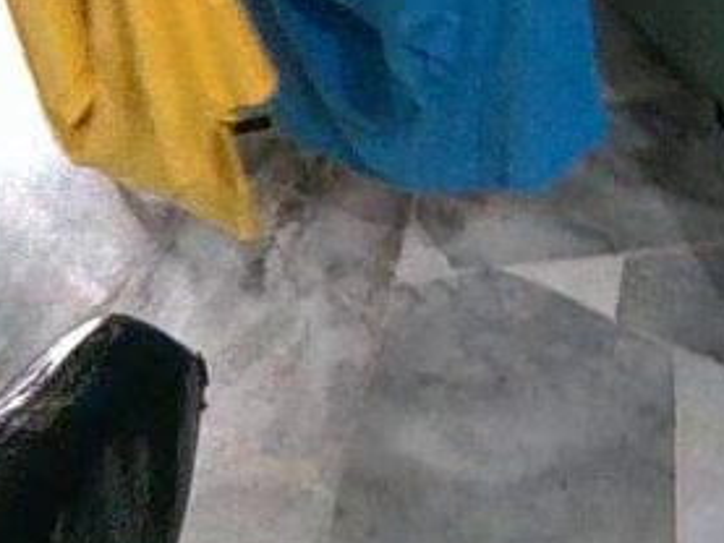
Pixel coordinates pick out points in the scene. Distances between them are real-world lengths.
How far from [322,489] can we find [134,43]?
1.353 feet

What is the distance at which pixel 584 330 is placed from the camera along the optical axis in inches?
40.42

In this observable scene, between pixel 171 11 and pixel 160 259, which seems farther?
pixel 160 259

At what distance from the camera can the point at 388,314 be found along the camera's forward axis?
1.089m

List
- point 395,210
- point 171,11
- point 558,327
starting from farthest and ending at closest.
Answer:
1. point 395,210
2. point 558,327
3. point 171,11

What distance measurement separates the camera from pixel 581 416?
37.37 inches

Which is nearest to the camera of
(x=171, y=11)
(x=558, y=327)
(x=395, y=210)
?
(x=171, y=11)

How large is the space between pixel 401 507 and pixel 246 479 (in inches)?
5.78

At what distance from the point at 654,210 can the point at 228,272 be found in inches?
18.65

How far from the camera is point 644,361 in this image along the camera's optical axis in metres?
0.987

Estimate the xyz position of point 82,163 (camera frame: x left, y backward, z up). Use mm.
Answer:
(226, -884, 86)

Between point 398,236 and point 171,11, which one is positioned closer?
point 171,11

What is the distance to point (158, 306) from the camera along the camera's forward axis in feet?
3.746

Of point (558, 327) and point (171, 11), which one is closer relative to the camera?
point (171, 11)

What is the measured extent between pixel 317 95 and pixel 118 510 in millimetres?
883

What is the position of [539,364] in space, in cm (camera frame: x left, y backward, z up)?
(-17.3, -100.4, -9.2)

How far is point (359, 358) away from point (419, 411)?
0.314ft

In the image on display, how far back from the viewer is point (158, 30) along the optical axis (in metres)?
0.753

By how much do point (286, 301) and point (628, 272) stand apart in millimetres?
361

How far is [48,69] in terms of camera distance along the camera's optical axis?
0.831m

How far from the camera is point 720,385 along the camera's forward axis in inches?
37.49

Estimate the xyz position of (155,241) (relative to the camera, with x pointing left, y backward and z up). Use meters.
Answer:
(0.232, -1.223, 0.031)

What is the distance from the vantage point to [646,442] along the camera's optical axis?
91.8 centimetres
